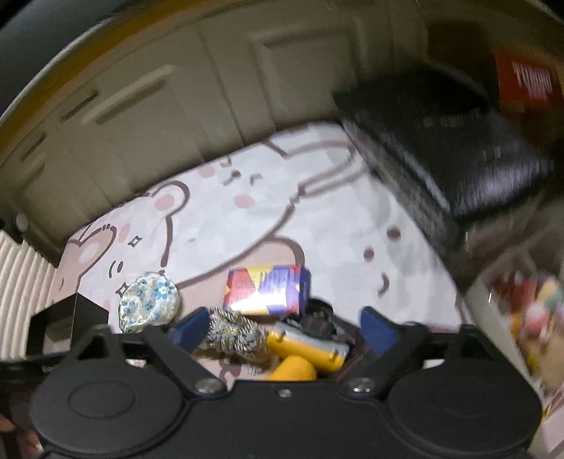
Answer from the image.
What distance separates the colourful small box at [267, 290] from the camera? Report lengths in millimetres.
279 millimetres from the camera.
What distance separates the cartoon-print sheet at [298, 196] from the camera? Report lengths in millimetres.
380 millimetres from the camera.
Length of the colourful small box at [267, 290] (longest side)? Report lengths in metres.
Somewhere around 0.094 metres.
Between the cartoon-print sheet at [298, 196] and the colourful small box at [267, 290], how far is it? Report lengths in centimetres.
Approximately 16.1 centimetres.
